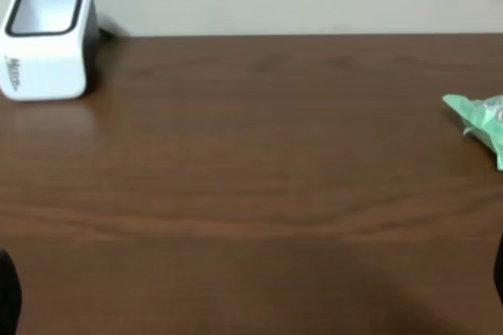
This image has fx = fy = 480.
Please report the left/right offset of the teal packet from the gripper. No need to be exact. right: 21 cm
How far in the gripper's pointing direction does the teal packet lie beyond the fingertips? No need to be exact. 27 cm
